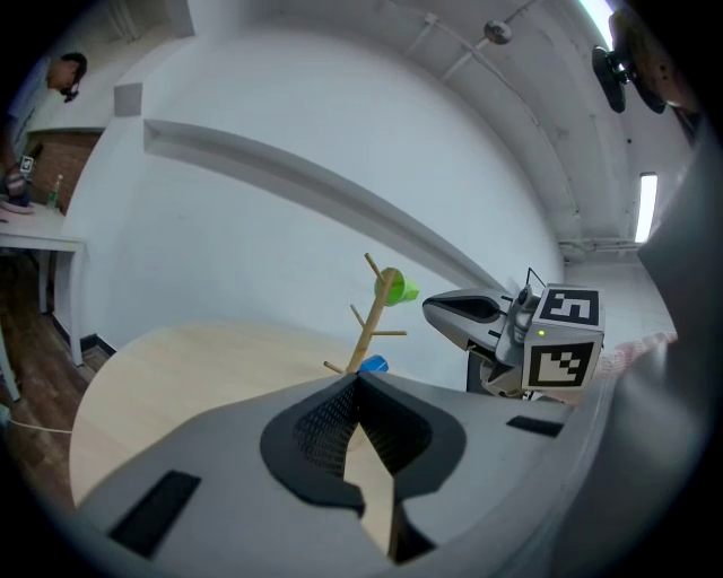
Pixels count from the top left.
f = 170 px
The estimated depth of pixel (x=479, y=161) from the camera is 39.6 inches.
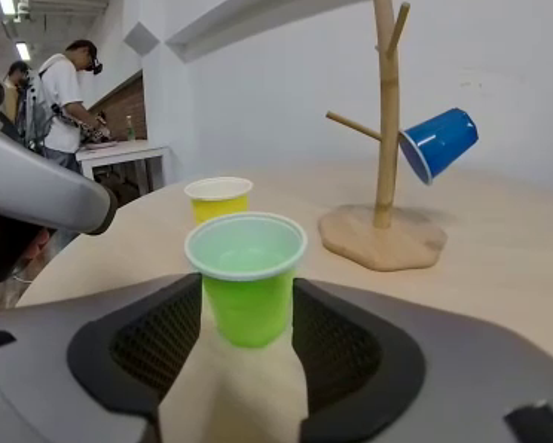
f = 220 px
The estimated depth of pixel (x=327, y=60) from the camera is 28.7 inches.
